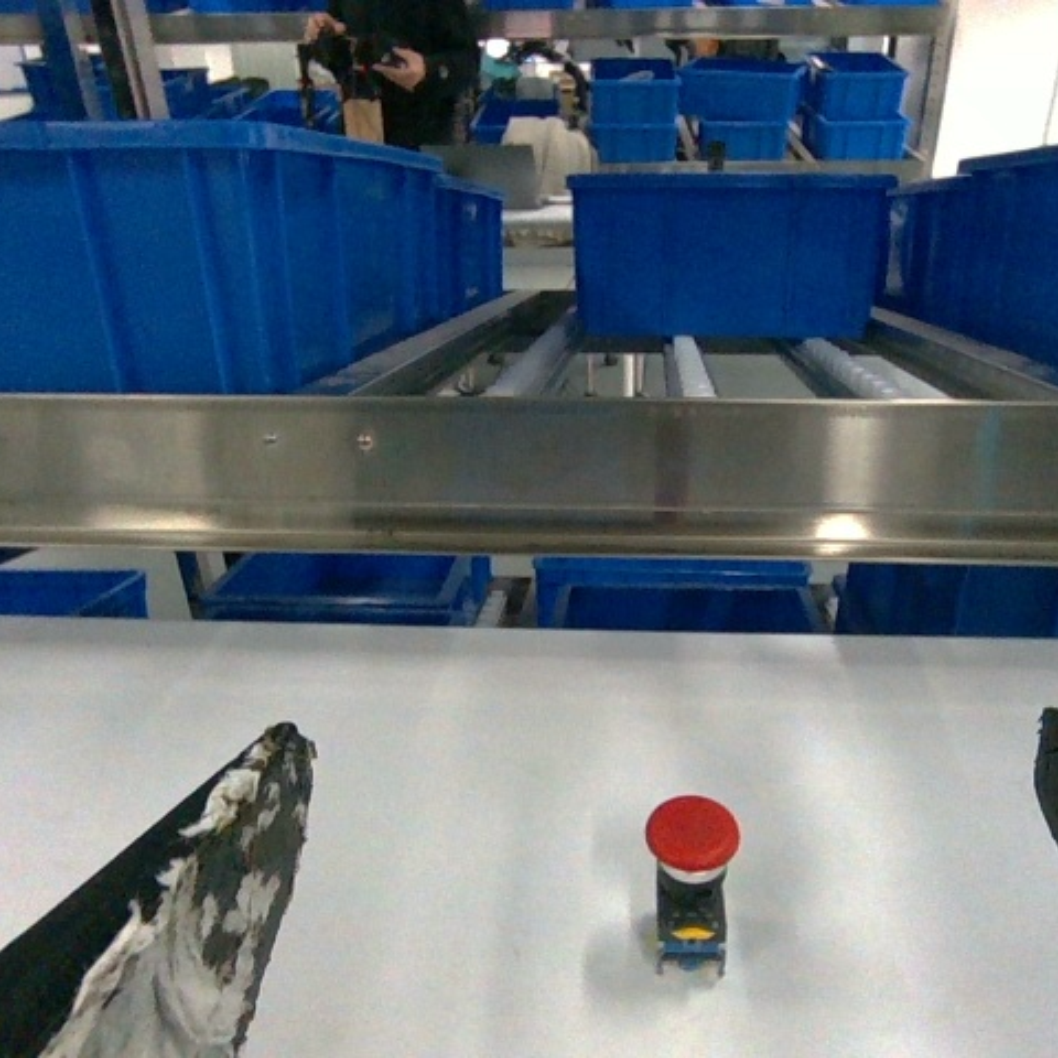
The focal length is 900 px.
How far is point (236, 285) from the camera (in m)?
0.504
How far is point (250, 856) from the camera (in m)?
0.086
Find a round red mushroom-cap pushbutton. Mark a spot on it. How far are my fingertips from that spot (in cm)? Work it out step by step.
Where the fingertips would meet: at (685, 750), depth ≈ 10.0 cm
Round red mushroom-cap pushbutton: at (695, 836), depth ≈ 36.1 cm
Forward = object depth - fingertip depth = 36.1 - 10.0 = 26.1 cm
Right of the fingertips ≈ 2.7 cm
Down from the fingertips ≈ 9.4 cm
Straight-line distance = √(forward² + right² + down²) = √(26.1² + 2.7² + 9.4²) = 27.9 cm
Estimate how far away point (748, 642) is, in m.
0.600
